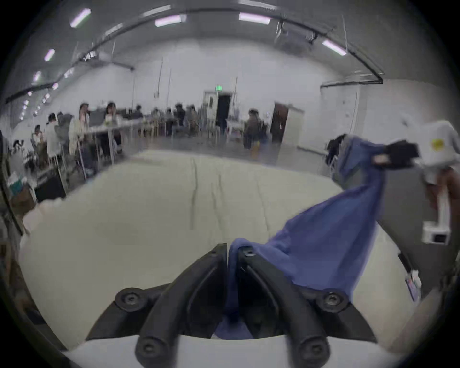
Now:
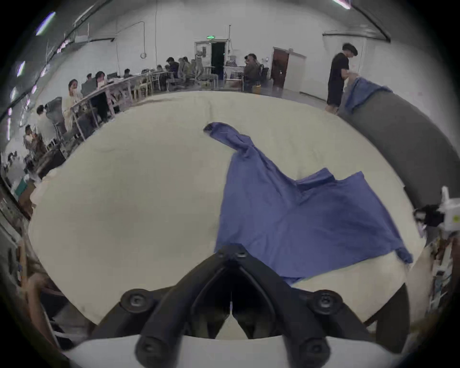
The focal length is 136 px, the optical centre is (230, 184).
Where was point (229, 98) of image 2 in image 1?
[220, 170]
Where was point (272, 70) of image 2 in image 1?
[272, 124]
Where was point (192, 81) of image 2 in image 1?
[196, 131]
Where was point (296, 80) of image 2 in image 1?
[295, 135]
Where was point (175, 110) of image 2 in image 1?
[161, 182]
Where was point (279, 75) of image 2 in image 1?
[278, 130]
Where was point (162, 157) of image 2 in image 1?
[135, 253]
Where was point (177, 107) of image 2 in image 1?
[164, 178]
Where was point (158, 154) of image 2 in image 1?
[132, 248]
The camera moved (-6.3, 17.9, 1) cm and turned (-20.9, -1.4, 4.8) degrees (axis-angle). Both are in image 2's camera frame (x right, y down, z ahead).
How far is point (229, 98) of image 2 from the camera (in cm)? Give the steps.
In image 1: (220, 170)
Lens distortion: too large to triangulate
Depth by eye ≈ 81.5 cm
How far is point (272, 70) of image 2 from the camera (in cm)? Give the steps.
In image 1: (272, 124)
Lens distortion: too large to triangulate
Depth by eye ≈ 475.0 cm
